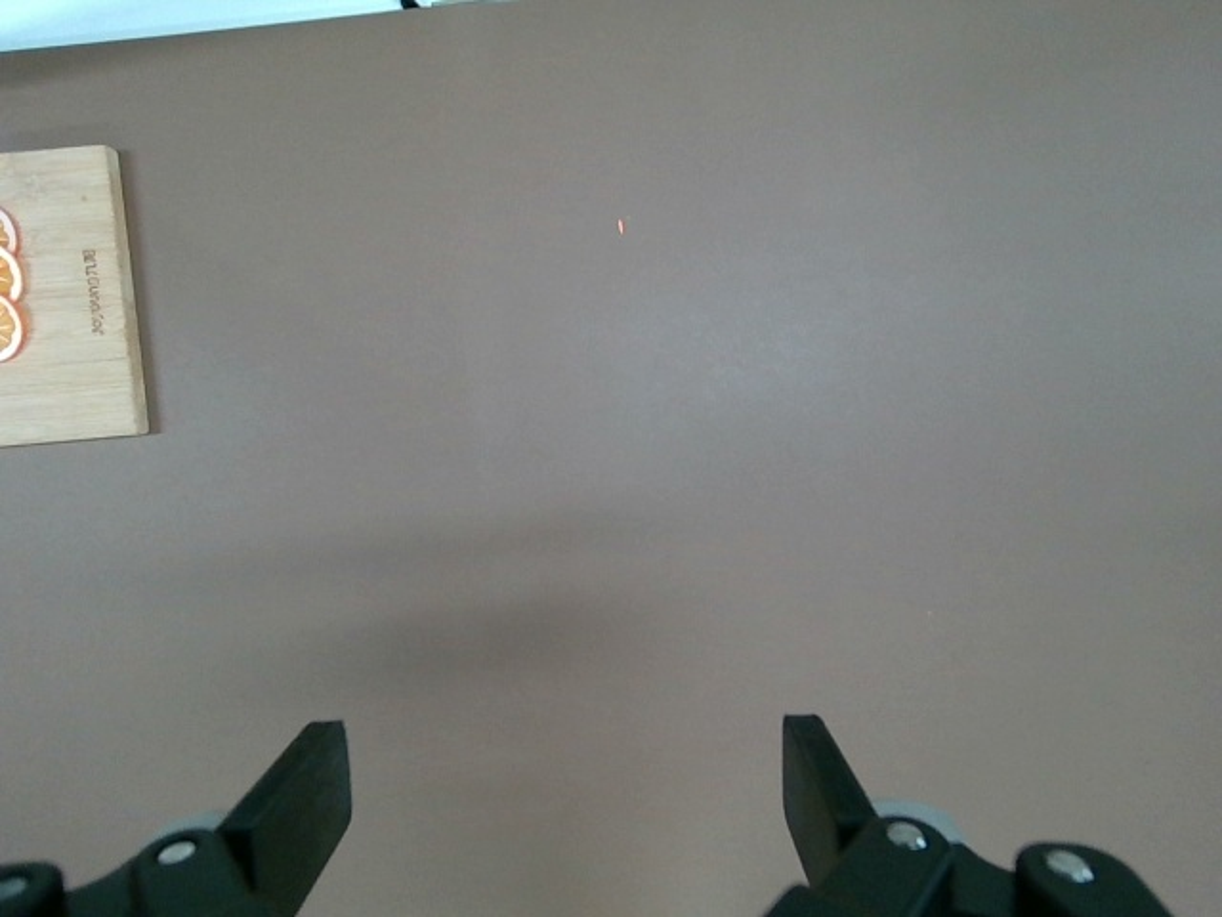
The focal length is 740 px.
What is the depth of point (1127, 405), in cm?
61.6
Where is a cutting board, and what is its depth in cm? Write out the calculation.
Pixel: (69, 339)
Edges: (51, 149), (74, 439)
Size in the image = sqrt((74 - 51)^2 + (439 - 149)^2) = 291 px
Real size: about 24.0 cm
Distance from the camera = focal length * real size / size in the image = 740 * 24.0 / 291 = 61.0 cm
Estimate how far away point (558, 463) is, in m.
0.631
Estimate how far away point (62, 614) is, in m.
0.650
